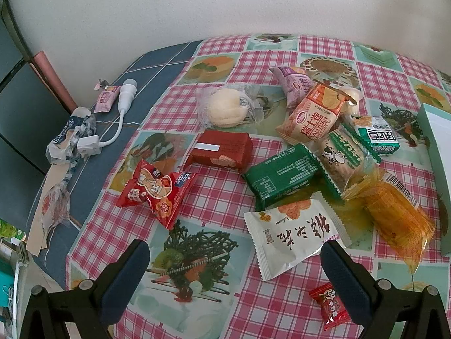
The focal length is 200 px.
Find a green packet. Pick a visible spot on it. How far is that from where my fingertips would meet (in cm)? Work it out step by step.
Where the fingertips would meet: pixel (233, 236), depth ≈ 13.1 cm
Green packet: pixel (292, 168), depth ≈ 19.4 cm
Ahead = object depth − fingertip depth = 19.4 − 13.1 = 6.3 cm
Right of the fingertips ≈ 5.8 cm
Down from the fingertips ≈ -4.9 cm
Total distance = √(ahead² + right² + down²) = √(6.3² + 5.8² + (-4.9)²) = 9.9 cm
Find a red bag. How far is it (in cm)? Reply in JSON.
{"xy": [334, 313], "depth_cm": 12.6}
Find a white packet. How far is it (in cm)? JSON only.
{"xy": [288, 234], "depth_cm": 16.5}
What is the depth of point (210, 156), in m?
0.223
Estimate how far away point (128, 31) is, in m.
0.509
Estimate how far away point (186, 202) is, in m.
0.228
